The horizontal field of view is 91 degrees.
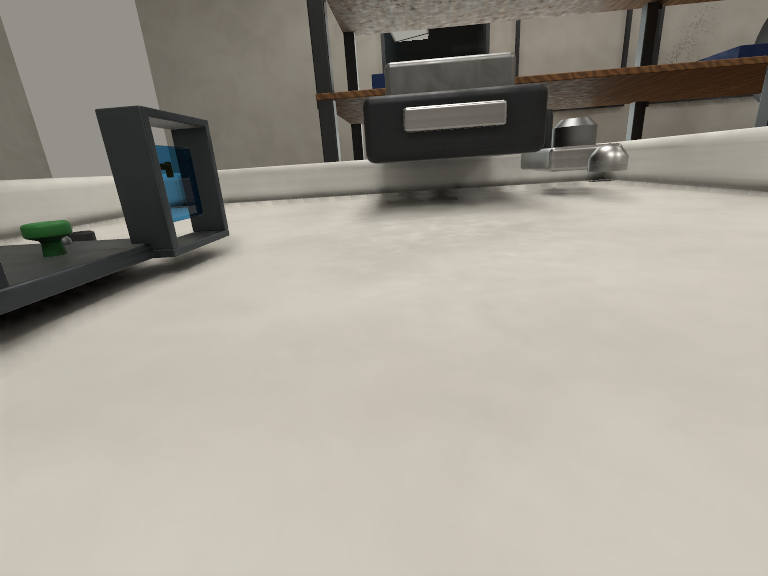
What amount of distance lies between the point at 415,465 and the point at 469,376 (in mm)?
66

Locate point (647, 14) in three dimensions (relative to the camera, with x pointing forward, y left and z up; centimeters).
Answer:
(295.5, -206.1, 214.0)

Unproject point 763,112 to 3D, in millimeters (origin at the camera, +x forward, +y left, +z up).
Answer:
(2026, -2035, 941)

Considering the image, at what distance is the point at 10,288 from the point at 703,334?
466 millimetres

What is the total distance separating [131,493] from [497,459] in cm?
13.2

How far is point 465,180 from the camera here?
142.7 centimetres

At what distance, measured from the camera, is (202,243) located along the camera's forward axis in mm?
491

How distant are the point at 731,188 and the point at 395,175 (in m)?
0.97

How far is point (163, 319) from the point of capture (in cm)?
30.1

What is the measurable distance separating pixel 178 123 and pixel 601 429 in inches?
20.73

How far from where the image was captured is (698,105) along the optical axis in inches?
181.11

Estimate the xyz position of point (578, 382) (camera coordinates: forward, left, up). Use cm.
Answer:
(18.1, -9.3, -4.5)

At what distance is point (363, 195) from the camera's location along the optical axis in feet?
4.77

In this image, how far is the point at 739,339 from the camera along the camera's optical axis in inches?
8.28

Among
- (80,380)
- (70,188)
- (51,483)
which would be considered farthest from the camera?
(70,188)

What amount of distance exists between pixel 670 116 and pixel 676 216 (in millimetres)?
5481

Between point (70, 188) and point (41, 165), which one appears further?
point (41, 165)

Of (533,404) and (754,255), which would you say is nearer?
(533,404)

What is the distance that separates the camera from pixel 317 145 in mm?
5013

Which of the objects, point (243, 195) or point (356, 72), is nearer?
point (243, 195)

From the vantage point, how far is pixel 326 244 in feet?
1.82

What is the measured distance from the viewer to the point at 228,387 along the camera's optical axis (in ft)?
0.65

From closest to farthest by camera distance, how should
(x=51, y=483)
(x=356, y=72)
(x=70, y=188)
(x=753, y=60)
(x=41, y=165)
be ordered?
(x=51, y=483)
(x=70, y=188)
(x=753, y=60)
(x=356, y=72)
(x=41, y=165)
